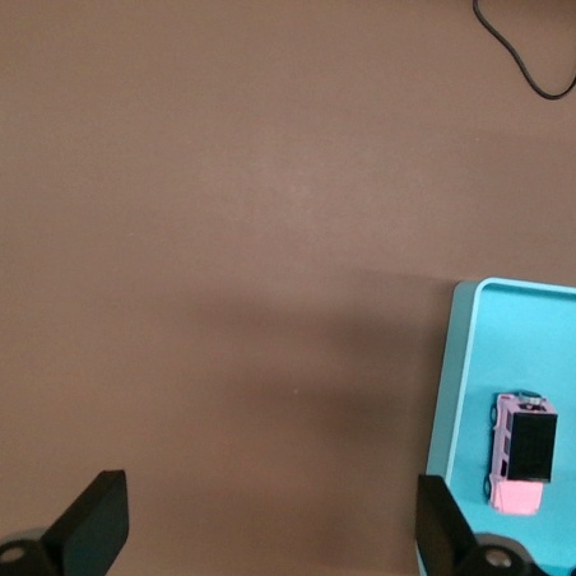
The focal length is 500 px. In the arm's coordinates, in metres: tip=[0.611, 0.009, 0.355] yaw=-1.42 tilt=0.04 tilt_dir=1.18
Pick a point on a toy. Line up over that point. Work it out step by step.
Toy: pixel (525, 417)
Where the gripper would land: (308, 332)
Offset right in the image ≈ 0.209 m
Offset up in the image ≈ -0.076 m
Image right, in the arm's axes = (cos(yaw), sin(yaw)) = (cos(-1.42), sin(-1.42)) = (0.150, -0.989)
Image up, in the arm's axes = (-sin(yaw), cos(yaw)) = (0.989, 0.150)
Move = offset right * image right + offset up * image up = 0.209 * (0.150, -0.989) + (-0.076) * (0.989, 0.150) = (-0.044, -0.218) m
New position = tip + move = (0.611, 0.009) + (-0.044, -0.218) = (0.567, -0.209) m
Length of the move = sqrt((-0.044)^2 + (-0.218)^2) = 0.222 m
Lined up before the move (within 0.02 m)? 0.222 >= 0.02, so no
